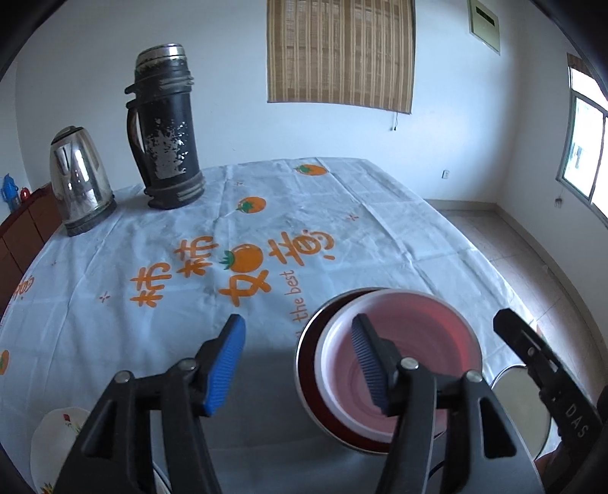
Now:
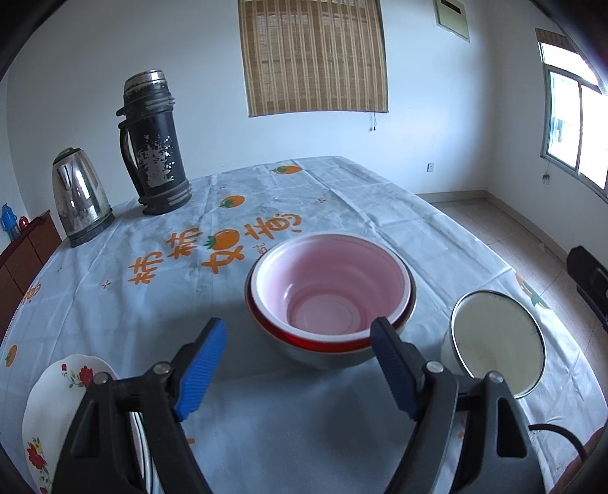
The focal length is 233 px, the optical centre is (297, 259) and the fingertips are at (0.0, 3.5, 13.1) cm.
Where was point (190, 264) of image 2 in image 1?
[205, 288]
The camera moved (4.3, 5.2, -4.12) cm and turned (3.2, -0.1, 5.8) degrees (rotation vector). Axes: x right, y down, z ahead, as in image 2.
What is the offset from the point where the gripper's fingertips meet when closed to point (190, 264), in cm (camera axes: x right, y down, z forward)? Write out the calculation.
Same point in image 1: (205, 288)
Lens distortion: small
Without the rotation = (205, 288) rotated by (-3.2, 0.1, -5.8) degrees = (209, 311)
Shift in y = 311 - 264 = 47 px
Pixels from centre = 311 - 259 = 52 px
Depth = (focal length · move down - pixels from centre · move ahead) / shift = (233 · 5.2 - 52 · (-4.12)) / 47 = (1211.6 - (-214.24)) / 47 = 1425.84 / 47 = 30.3 cm
Right of the camera ≈ -14.9 cm
Down from the camera ≈ 0.7 cm
Offset = (right, down, depth) - fingertips = (-14.9, 0.7, 30.3) - (0.0, 3.5, 13.1) = (-14.9, -2.8, 17.2) cm
If I closed now, would that point be between the fingertips? no
